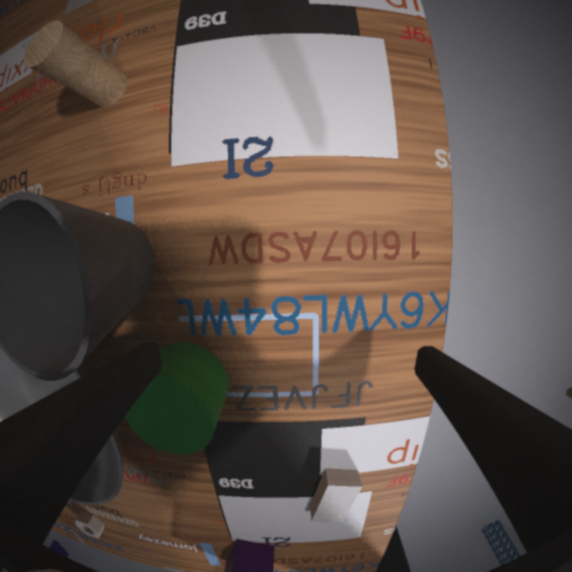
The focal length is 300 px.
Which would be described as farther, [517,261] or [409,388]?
[517,261]

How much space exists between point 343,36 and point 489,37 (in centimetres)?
119.3

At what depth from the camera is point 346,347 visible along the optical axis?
0.170 metres

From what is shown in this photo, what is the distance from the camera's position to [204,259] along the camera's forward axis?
0.525 feet

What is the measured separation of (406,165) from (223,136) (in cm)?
10.3

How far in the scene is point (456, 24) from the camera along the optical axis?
64.0cm

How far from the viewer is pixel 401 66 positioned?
13.5cm

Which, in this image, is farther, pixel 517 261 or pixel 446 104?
pixel 517 261

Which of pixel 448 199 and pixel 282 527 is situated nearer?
pixel 448 199

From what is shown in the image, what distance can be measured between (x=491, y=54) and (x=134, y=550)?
1.578 metres

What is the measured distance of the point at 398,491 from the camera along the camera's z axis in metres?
0.199

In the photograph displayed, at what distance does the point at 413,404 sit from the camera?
0.179 m

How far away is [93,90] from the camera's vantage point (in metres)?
0.116

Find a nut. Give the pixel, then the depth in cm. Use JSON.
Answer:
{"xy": [91, 523], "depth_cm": 20.8}

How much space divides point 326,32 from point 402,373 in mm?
219

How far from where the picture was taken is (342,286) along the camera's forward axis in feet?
0.534

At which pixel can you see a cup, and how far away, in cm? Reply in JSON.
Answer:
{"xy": [55, 282], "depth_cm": 13.3}

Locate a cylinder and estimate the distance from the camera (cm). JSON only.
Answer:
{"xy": [181, 400], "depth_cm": 13.1}

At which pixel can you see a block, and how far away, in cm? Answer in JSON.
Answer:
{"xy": [335, 495], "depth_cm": 17.6}

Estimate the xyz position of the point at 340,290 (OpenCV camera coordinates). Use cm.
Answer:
(3.0, 0.3, 16.3)

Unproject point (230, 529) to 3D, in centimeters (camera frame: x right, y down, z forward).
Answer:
(-5.3, 23.1, 21.1)
